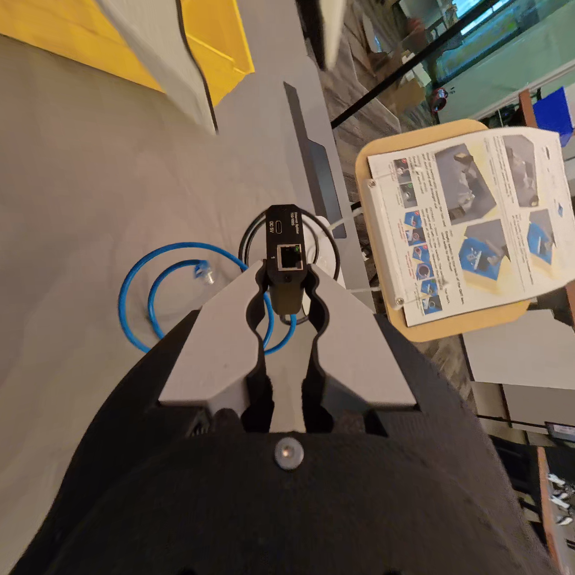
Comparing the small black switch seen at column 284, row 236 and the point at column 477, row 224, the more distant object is the point at column 477, row 224.
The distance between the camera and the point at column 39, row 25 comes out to 24 cm.
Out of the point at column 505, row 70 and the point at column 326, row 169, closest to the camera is the point at column 326, row 169.
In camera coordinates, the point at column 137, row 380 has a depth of 7 cm.
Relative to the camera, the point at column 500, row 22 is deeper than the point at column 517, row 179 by 348 cm.
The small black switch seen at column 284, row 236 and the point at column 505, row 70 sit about 615 cm from each other.
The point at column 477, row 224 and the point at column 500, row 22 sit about 626 cm from each other.
